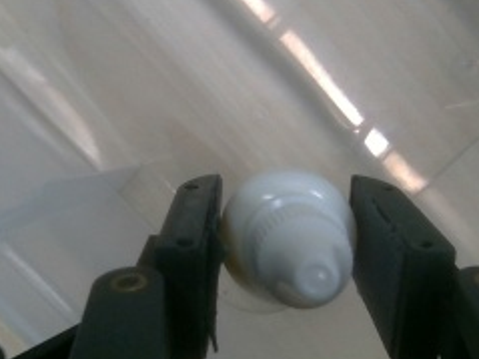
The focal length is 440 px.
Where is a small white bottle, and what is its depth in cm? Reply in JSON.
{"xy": [287, 223], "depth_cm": 8.1}
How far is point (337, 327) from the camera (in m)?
0.201
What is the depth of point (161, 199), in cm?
19.4
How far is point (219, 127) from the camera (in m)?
0.191
